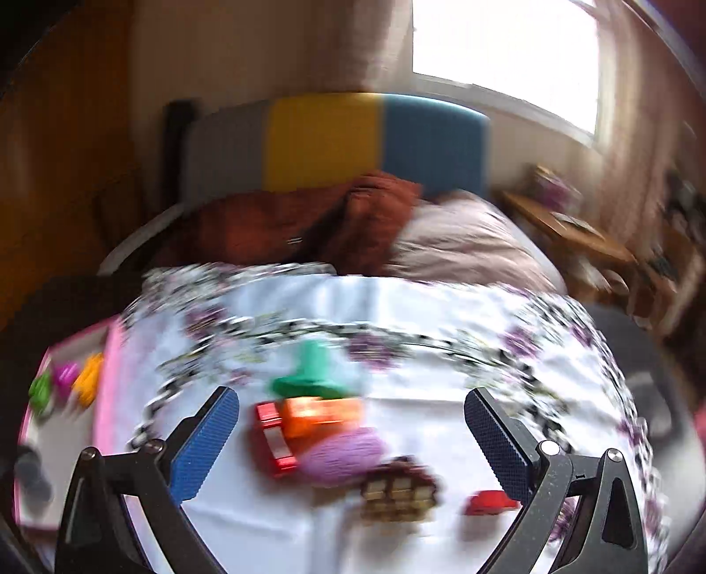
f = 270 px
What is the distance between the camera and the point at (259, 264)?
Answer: Approximately 570 mm.
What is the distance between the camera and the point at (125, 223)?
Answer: Approximately 967 mm.
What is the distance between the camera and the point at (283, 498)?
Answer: Approximately 176 mm.
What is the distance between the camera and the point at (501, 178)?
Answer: Approximately 995 mm.
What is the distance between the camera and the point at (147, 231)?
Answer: Approximately 696 mm.
